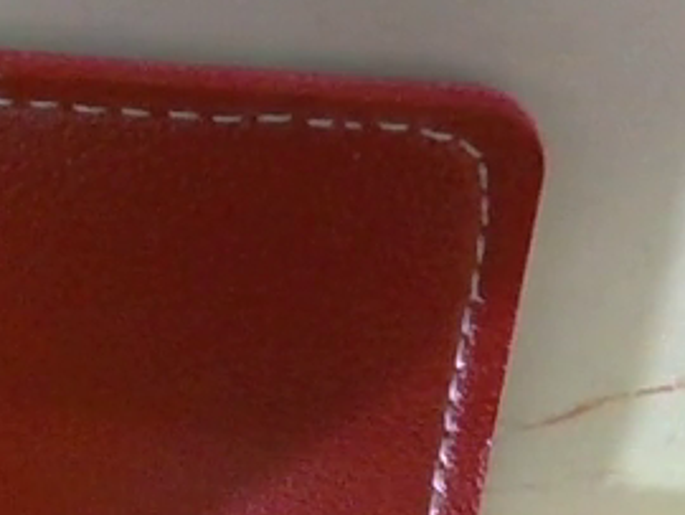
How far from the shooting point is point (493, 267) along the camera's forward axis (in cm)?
7.0

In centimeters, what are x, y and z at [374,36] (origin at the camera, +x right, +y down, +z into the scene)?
(0.2, -1.5, 6.6)

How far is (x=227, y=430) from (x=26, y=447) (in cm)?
1.7

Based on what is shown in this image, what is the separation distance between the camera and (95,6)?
66 millimetres

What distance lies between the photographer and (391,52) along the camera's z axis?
6.7cm

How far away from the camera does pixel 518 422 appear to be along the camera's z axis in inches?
3.21

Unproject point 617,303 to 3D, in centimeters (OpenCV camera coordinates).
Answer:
(2.1, 0.3, 7.6)

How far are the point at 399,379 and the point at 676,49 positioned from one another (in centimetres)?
3.0

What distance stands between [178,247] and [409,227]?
0.64 inches

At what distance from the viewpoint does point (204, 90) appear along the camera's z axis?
0.066 m

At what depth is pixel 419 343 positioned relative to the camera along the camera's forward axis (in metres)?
0.073

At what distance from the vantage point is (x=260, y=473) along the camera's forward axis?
3.12 inches

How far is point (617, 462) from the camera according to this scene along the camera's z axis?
0.273 feet

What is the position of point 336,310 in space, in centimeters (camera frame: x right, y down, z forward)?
(0.0, 0.4, 7.2)

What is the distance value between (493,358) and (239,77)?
0.090ft

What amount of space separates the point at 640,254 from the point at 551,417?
1.6 centimetres

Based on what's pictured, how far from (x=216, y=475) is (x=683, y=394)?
38 mm

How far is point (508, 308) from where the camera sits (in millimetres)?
72
